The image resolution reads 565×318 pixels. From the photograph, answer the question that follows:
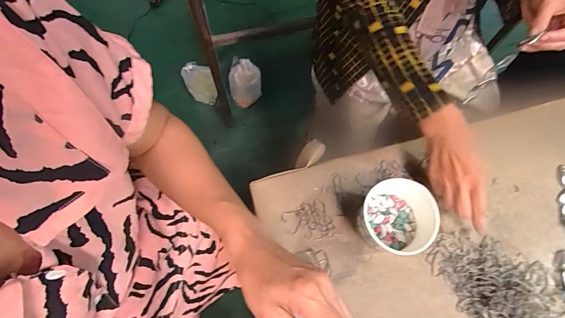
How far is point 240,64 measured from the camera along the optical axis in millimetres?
1247

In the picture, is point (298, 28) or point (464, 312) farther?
point (298, 28)

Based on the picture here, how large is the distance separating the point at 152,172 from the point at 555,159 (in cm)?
60.9

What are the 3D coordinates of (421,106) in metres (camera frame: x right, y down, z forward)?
(0.192, -0.072, 0.434)

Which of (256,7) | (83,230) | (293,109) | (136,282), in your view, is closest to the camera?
(83,230)

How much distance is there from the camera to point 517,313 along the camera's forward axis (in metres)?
0.409

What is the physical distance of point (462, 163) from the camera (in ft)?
1.355

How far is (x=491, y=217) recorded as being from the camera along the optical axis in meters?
0.472

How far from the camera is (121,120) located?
27.6 cm

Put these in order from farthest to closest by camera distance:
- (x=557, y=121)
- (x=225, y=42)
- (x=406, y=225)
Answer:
(x=225, y=42)
(x=557, y=121)
(x=406, y=225)

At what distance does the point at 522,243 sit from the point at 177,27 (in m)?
1.683

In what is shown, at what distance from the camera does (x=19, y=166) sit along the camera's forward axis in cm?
19.1

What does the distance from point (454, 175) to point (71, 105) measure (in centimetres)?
42.6

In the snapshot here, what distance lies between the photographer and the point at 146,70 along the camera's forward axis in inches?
11.82

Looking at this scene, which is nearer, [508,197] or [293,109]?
[508,197]

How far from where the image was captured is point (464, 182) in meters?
0.411

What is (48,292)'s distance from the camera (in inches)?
9.72

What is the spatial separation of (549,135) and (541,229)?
168 millimetres

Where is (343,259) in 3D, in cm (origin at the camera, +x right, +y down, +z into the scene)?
(8.6, 14.2, 44.3)

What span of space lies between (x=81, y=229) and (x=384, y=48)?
423 mm

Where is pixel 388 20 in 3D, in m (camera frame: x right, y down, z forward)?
(0.149, -0.195, 0.443)

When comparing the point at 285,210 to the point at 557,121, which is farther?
the point at 557,121

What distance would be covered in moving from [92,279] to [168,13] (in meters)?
1.638
